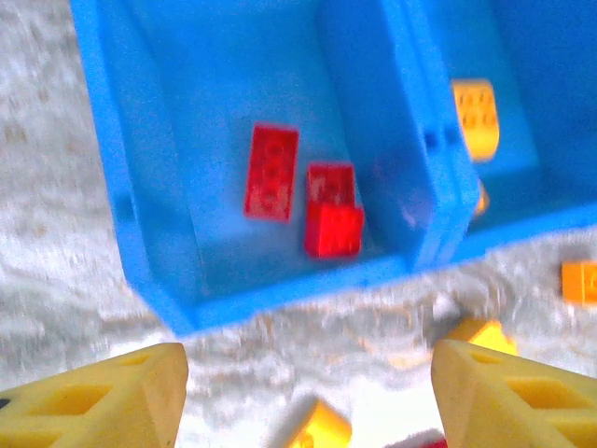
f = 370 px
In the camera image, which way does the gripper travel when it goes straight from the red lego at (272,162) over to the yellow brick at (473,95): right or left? right
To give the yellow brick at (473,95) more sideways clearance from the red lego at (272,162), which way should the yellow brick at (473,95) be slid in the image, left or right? right
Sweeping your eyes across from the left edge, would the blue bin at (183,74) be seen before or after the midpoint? before
